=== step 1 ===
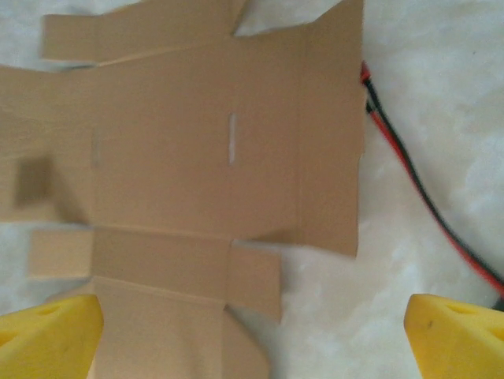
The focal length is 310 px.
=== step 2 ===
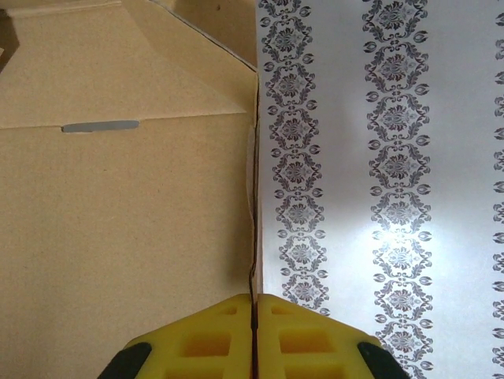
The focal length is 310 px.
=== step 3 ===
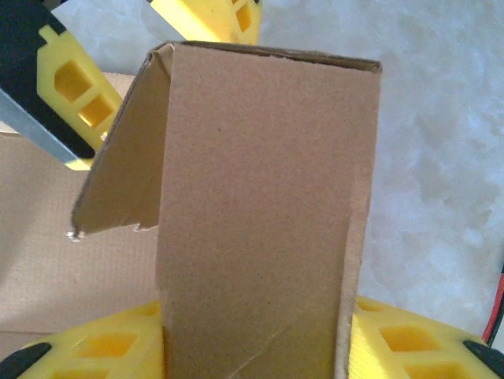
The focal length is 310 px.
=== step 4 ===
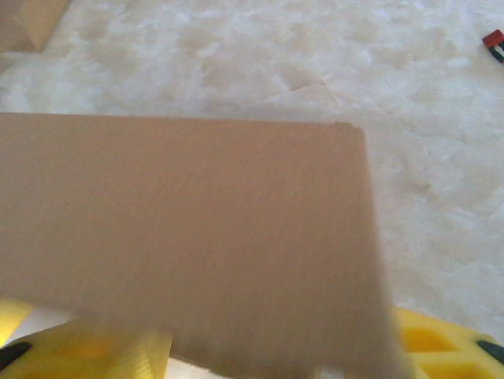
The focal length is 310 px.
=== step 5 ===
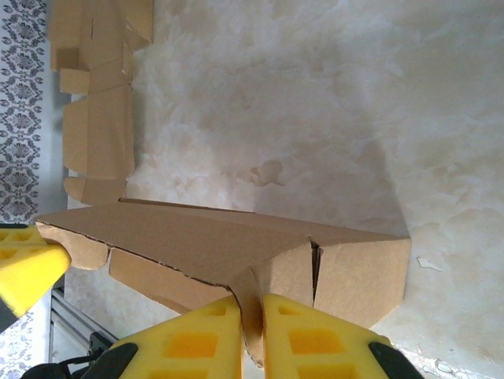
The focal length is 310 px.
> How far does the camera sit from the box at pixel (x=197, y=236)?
12.4 cm
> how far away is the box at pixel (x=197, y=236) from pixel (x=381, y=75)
20.6 cm
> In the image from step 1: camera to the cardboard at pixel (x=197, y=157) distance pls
24.6 cm
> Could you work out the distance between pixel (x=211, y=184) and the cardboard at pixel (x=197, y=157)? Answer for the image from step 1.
2.5 cm
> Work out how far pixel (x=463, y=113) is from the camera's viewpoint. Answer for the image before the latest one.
25.6 cm
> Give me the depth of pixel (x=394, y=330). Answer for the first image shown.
18.8 cm
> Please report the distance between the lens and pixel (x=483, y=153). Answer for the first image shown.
16.9 cm
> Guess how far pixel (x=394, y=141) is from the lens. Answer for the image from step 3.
24.0 cm
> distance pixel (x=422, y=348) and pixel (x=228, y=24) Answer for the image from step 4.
35.0 cm
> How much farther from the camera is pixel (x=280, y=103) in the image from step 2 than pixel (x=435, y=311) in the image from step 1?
35.2 cm
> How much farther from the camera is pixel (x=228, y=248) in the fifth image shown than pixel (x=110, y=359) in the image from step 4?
4.6 cm
